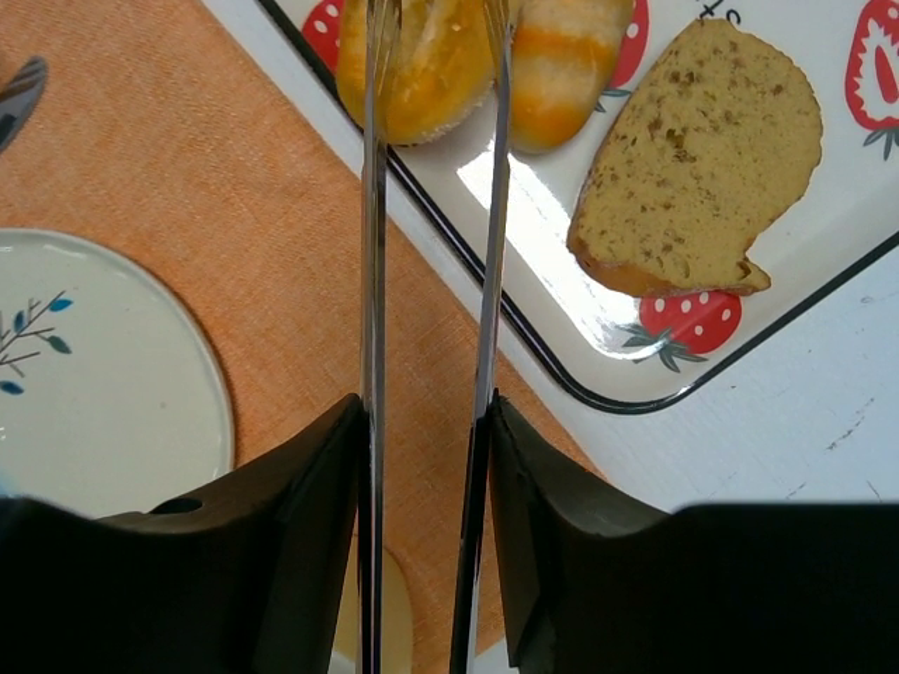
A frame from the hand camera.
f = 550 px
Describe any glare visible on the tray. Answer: Bright white reflections shine off the tray's glossy surface near its edge.
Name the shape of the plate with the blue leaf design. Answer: Round, partly out of view.
how far till the fingertips are even with the flat bread slice at pixel (698,153)
In inches, please. Round it. Answer: around 5 inches
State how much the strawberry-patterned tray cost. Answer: Can't tell from the photo.
What is the lateral distance, with direction, from the gripper tips to the striped roll at pixel (562,70) (inches)? Round it. Answer: right 2 inches
How much more forward travel do the fingers need to be level with the striped roll at pixel (562,70) (inches)? Round it. Answer: around 6 inches
